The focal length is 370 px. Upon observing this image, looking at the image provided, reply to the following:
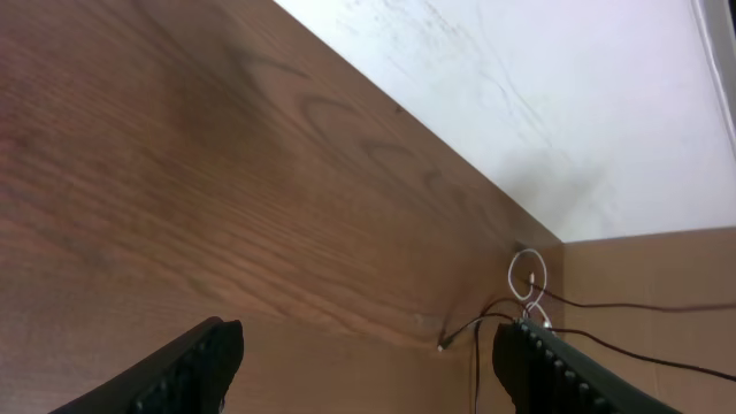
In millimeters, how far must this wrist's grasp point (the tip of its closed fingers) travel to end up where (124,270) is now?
286

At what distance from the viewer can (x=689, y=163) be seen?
61.1 centimetres

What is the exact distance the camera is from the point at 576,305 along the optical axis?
88.3cm

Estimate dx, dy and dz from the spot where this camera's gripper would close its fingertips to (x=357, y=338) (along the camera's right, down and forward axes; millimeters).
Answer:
(-16, 125, 356)

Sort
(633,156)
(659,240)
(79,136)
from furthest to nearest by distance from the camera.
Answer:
(659,240) > (633,156) > (79,136)

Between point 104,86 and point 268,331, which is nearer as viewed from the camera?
point 104,86

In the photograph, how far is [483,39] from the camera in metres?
0.461

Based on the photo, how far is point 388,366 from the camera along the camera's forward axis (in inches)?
18.84

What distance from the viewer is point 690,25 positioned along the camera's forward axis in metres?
0.410

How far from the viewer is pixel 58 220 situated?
0.908ft

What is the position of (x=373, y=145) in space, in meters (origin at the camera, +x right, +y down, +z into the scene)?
(0.003, -0.088, 0.531)

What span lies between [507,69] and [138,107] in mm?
435

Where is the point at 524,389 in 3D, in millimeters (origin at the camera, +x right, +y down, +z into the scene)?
(36, 43, 87)

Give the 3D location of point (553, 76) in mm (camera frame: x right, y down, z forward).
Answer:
(245, -175, 497)

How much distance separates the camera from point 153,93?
339 mm

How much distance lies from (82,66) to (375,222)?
1.134 feet

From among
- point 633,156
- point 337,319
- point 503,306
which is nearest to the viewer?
point 337,319

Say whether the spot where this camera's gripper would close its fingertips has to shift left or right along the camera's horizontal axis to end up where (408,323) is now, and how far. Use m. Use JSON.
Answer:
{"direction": "right", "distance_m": 0.054}

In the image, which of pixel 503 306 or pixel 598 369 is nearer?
pixel 598 369

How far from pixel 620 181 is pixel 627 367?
39.7cm

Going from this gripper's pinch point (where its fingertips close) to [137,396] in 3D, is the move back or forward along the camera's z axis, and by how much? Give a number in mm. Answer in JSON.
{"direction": "back", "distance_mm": 36}

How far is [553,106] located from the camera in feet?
1.784

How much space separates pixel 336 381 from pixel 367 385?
0.049m

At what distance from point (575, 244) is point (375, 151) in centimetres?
67.7

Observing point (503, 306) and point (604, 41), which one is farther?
point (503, 306)

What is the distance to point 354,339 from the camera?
0.449 m

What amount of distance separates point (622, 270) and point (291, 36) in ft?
2.802
